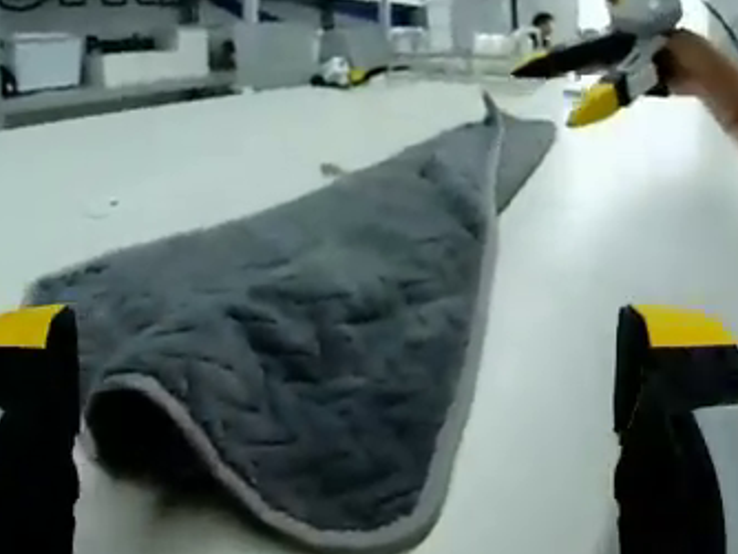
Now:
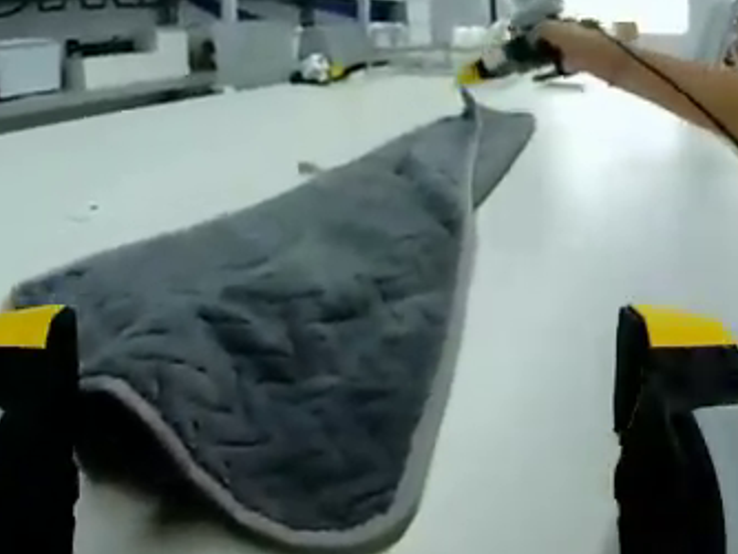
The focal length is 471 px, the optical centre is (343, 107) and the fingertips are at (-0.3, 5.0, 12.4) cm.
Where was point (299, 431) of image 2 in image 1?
[326, 432]
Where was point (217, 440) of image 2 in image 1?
[246, 439]
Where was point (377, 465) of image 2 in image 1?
[401, 467]
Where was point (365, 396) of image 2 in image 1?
[390, 398]
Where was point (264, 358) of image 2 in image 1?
[289, 358]
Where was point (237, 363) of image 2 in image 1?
[264, 362]
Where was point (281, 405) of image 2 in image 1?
[308, 404]
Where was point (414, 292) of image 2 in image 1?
[438, 296]
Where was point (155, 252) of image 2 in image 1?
[175, 251]
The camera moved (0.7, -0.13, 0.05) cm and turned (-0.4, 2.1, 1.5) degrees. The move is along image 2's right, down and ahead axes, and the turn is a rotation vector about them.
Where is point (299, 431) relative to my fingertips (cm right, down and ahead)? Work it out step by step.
In image 1: (326, 432)
Lens distortion: too large to triangulate
Estimated depth ≈ 14.5 cm
Right of the camera ≈ -1.7 cm
Down from the camera ≈ 12.1 cm
From the fingertips = (right, down, depth) - fingertips = (-1.7, 12.1, 14.5) - (-0.3, 5.0, 12.4) = (-1.4, 7.1, 2.1) cm
If I closed now, would that point be between the fingertips? no
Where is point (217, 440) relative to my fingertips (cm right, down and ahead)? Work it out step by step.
In image 1: (246, 439)
Lens distortion: too large to triangulate
Estimated depth ≈ 13.6 cm
Right of the camera ≈ -4.6 cm
Down from the camera ≈ 12.2 cm
From the fingertips = (right, down, depth) - fingertips = (-4.6, 12.2, 13.6) - (-0.3, 5.0, 12.4) = (-4.3, 7.2, 1.2) cm
If I closed now, would that point be between the fingertips? no
